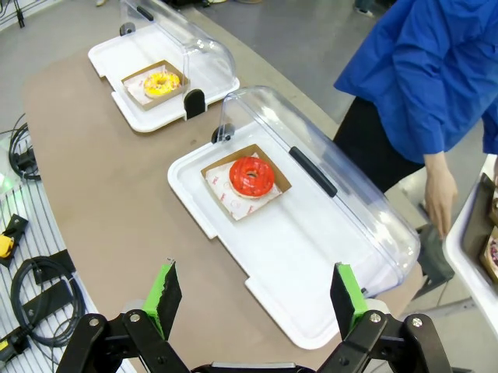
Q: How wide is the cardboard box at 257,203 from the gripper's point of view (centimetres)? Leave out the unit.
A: 14.0
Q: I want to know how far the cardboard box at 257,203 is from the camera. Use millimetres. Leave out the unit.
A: 565
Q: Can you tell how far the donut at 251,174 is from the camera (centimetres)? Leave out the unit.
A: 57.0
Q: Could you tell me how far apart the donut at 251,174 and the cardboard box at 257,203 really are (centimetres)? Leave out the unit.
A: 6.1
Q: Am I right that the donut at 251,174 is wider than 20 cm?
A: No.
